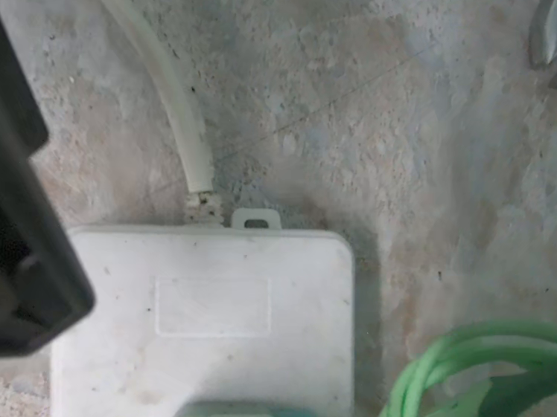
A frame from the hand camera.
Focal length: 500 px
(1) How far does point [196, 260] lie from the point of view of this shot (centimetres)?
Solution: 11.8cm
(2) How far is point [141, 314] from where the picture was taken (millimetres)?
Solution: 115mm
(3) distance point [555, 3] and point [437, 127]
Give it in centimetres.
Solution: 5.8cm
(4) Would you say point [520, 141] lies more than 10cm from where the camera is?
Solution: yes
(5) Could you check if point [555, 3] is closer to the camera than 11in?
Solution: yes
